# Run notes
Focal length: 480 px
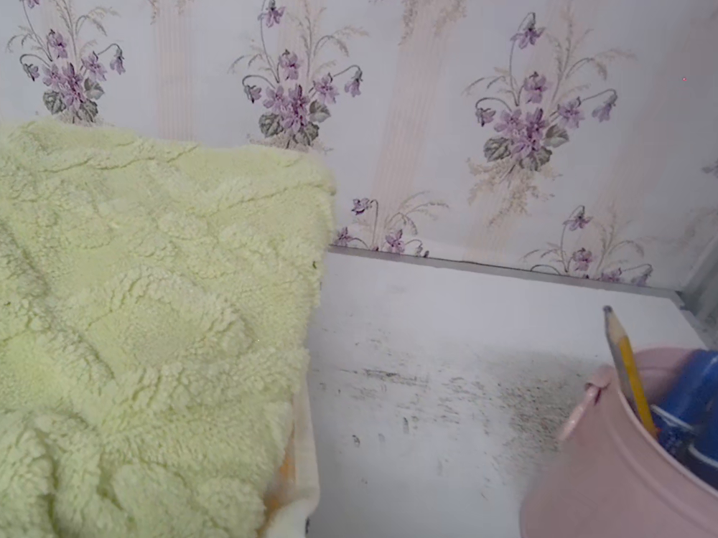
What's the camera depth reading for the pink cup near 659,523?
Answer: It's 24 centimeters away.
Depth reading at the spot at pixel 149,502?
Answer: Approximately 15 centimeters.
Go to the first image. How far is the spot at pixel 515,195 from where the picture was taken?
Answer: Roughly 56 centimeters.
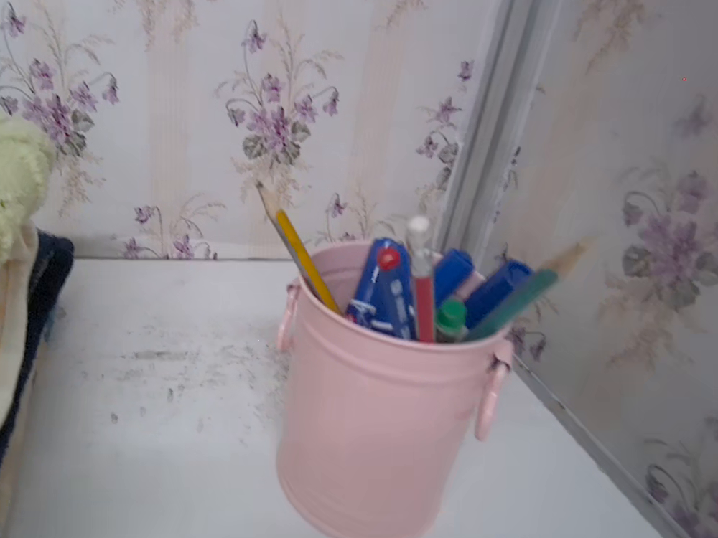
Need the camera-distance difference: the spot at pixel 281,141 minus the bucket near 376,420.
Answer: 30 centimeters.
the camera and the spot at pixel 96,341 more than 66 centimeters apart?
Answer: No.
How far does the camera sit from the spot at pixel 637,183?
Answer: 41 centimeters.
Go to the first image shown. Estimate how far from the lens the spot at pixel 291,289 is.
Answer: Depth: 24 centimeters.
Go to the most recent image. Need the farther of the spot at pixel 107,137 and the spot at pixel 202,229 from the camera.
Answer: The spot at pixel 202,229 is deeper.
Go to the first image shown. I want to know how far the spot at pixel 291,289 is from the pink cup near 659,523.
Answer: About 18 centimeters.
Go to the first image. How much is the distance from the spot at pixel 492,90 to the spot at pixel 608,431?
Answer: They're about 33 centimeters apart.
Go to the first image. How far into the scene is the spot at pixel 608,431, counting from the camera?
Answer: I'd say 25 centimeters.
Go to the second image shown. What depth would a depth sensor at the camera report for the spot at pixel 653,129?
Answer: Estimated at 40 centimeters.
